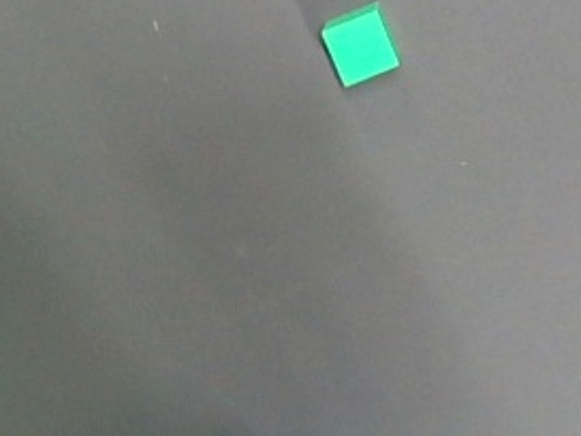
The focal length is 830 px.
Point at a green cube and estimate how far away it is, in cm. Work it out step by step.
Pixel: (357, 37)
Edges: (347, 13), (373, 78)
Span in pixels = sqrt((373 - 347)^2 + (78 - 13)^2) = 70 px
Actual span ≈ 4.3 cm
Depth = focal length * actual span / span in pixels = 830 * 4.3 / 70 = 51.0 cm
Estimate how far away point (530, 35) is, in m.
0.518
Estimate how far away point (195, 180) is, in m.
0.553
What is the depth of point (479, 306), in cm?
58.2
